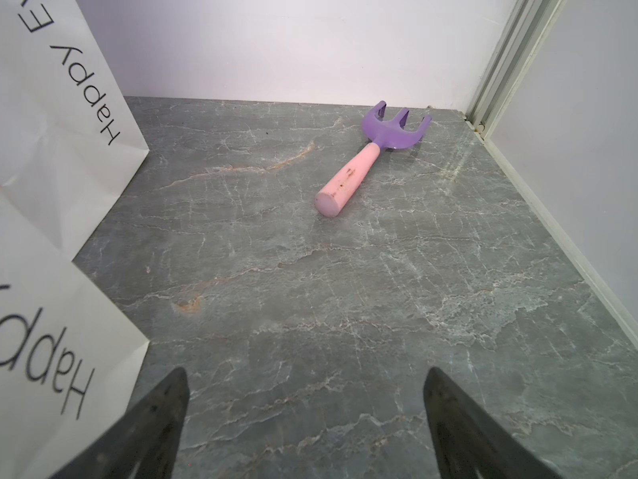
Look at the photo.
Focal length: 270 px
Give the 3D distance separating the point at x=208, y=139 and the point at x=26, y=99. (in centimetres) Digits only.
18.1

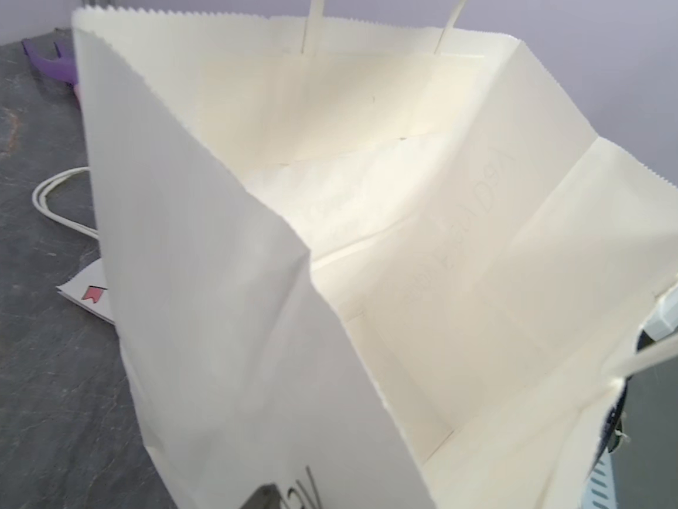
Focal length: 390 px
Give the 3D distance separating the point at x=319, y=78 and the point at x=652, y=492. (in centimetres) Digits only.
47.8

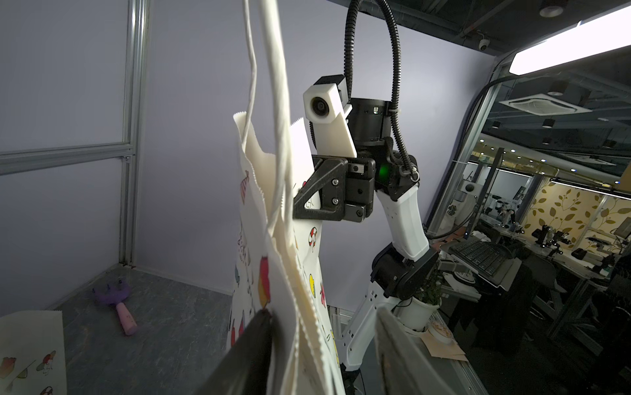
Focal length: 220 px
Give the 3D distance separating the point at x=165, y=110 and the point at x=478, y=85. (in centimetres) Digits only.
95.4

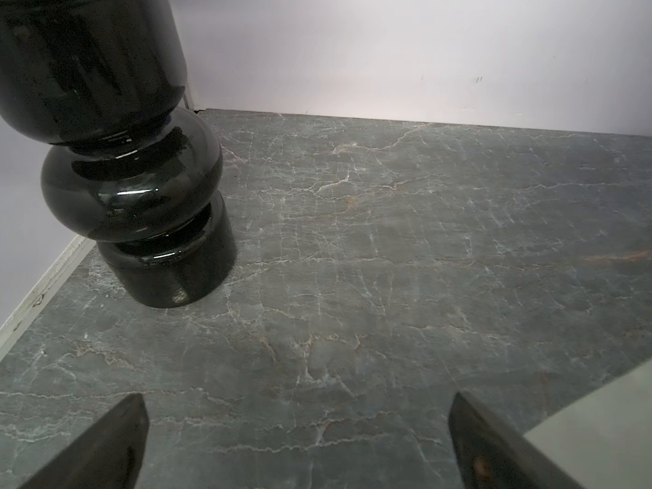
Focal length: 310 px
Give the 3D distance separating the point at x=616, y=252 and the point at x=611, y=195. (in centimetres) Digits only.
7.4

